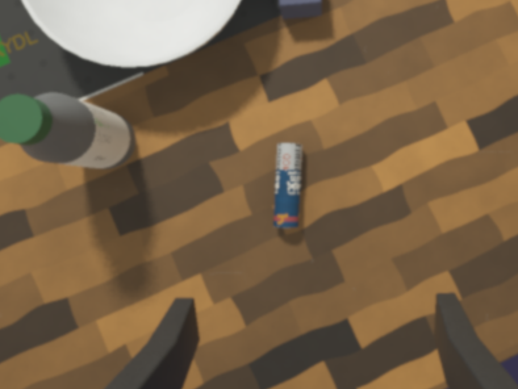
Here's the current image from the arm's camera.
**Question:** How far in front of the tool tip does the battery sit along the gripper's axis, ignoring sideways offset, in millimetres?
**Answer:** 279

**Question:** How far in front of the tool tip does the spot at pixel (82,218) sit along the gripper's axis, ignoring sideways offset, in millimetres?
**Answer:** 280

**Question:** How far in front of the tool tip does the bottle sit along the gripper's axis, ignoring sideways offset, in millimetres?
**Answer:** 205

**Question:** How far in front of the tool tip does the spot at pixel (271,42) sit along the gripper's axis, ignoring sideways offset, in millimetres?
**Answer:** 353

**Question:** The gripper must shift which way to line up with the bottle, left or right?
**Answer:** left

**Question:** In the left-right direction, how far is the battery from the fingers, in millimetres?
**Answer:** left 36

**Question:** Determine whether the gripper is lined up with the spot at pixel (271,42) to a tolerance of 30 mm.
**Answer:** No

**Question:** Right or left: which way to slide the gripper toward the spot at pixel (82,218)?
**Answer:** left

